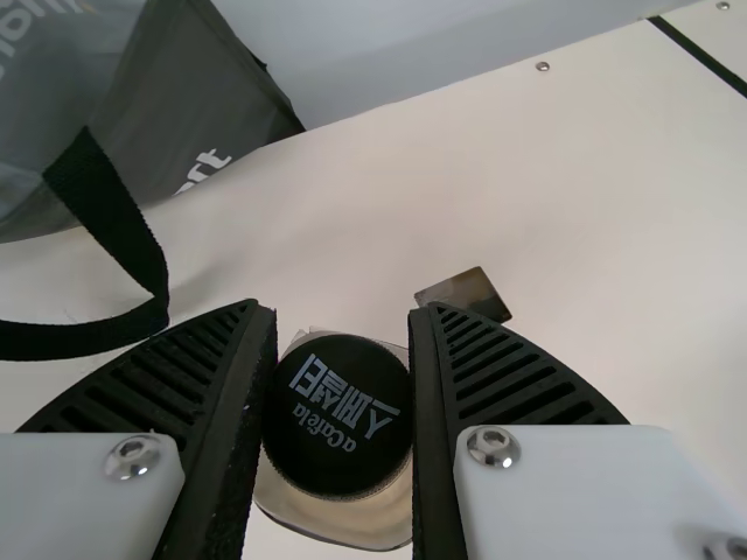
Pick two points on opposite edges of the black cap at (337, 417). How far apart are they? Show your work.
True size ≈ 3.7 cm
Opposite edges: (337, 335), (337, 497)
Size in the image = 497 - 335 = 162 px
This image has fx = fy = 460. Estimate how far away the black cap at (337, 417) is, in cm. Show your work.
Distance from the camera = focal length * true size / size in the image = 460 * 3.7 / 162 = 10.5 cm
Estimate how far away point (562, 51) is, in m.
0.500
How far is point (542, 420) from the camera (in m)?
0.079
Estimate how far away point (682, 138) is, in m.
0.439
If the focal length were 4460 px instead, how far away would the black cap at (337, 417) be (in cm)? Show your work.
Distance from the camera = focal length * true size / size in the image = 4460 * 3.7 / 162 = 101.9 cm
